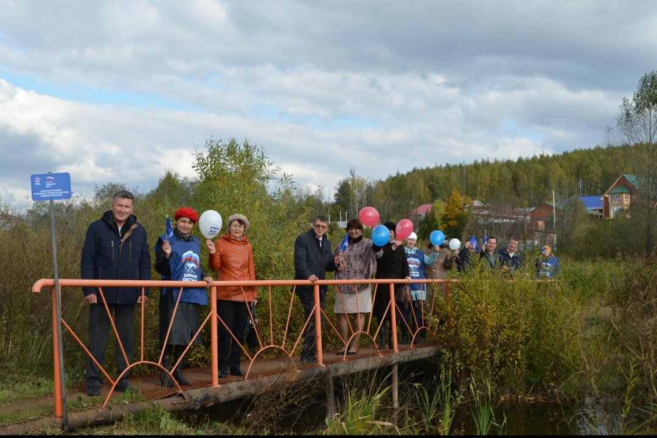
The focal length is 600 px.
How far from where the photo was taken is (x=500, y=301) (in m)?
7.85

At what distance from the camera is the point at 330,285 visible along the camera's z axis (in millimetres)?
9227

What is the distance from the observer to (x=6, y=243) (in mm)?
7855

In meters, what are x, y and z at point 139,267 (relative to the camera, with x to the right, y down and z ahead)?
(-1.67, 0.42, 5.29)

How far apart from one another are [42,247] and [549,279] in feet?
23.0

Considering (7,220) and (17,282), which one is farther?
(7,220)

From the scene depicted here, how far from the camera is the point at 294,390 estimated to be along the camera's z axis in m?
5.91

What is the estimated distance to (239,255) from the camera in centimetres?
601

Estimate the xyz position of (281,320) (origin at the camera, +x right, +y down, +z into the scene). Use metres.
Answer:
(-0.65, 1.39, 8.23)

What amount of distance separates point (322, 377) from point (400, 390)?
108 inches

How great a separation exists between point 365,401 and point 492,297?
2.61m

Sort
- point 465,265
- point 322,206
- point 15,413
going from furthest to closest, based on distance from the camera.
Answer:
1. point 322,206
2. point 465,265
3. point 15,413

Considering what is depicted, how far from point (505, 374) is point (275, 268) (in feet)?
11.0

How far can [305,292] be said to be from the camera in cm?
675

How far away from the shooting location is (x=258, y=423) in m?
5.43

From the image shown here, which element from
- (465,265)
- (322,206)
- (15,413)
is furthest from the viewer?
(322,206)

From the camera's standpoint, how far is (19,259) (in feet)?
25.2

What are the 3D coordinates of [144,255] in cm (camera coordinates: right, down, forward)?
(-162, 32, 529)

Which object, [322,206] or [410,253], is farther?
[322,206]

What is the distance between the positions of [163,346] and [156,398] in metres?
0.43

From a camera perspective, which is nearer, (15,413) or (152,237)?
(15,413)

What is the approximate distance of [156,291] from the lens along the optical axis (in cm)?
767

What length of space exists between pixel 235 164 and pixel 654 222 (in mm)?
26134
